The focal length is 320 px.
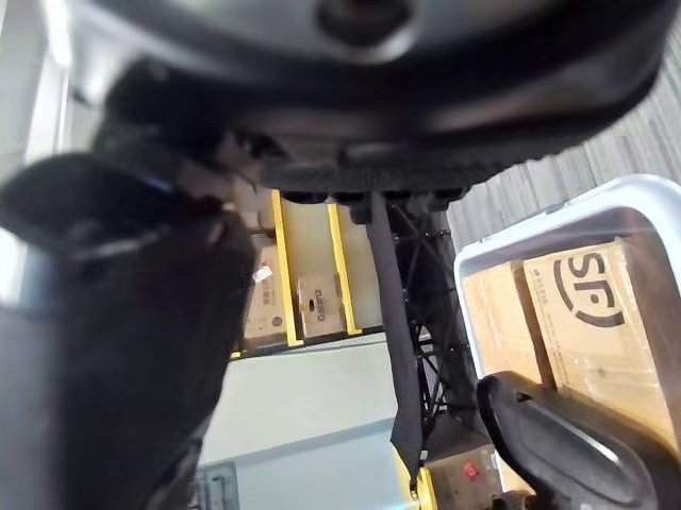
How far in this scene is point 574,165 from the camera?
37.73 inches

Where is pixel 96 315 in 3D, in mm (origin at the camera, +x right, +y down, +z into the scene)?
(-34, 7, 43)

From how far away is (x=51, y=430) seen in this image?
4.1cm

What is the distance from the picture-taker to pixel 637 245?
27.9 centimetres

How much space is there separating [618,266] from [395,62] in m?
0.357

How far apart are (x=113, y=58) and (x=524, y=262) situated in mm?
465

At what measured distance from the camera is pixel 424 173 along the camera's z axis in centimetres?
6.6

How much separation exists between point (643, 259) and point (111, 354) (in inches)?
14.59

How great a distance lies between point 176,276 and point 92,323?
0.012 m

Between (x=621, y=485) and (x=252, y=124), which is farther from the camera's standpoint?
(x=621, y=485)

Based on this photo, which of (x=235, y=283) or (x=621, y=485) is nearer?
(x=235, y=283)

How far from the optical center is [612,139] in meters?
0.827

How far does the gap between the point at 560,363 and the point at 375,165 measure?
43.0 cm

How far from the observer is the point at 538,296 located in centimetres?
40.6

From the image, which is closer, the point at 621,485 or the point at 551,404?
the point at 621,485

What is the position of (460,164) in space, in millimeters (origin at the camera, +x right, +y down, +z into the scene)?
(22, -19, 63)

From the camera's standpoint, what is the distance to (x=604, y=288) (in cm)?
32.0

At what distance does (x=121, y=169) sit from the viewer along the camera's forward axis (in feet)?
0.152

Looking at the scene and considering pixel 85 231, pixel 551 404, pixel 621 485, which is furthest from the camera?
pixel 551 404

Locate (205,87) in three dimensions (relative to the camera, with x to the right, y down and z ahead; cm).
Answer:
(-2.0, -2.5, 4.6)

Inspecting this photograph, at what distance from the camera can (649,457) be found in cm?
26.5

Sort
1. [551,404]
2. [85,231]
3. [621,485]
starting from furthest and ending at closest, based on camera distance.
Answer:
[551,404] → [621,485] → [85,231]

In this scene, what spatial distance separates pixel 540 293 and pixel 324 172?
42.5cm
